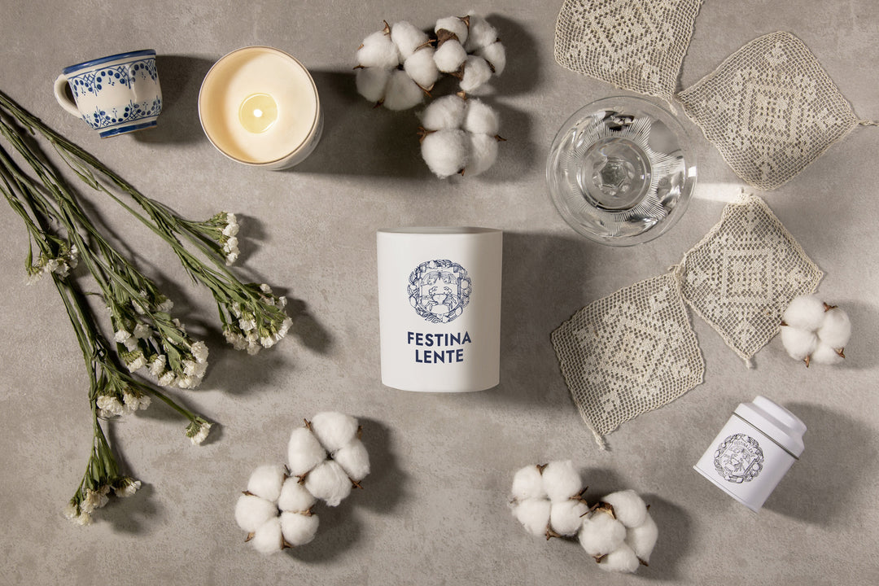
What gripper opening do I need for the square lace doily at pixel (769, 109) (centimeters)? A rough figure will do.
12
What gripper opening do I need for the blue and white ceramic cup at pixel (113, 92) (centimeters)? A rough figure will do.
7
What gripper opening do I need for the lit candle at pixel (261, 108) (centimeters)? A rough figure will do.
9
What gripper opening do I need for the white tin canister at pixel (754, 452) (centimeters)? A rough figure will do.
5
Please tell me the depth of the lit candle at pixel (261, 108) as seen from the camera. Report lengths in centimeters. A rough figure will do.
48
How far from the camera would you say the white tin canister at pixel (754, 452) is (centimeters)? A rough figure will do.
50
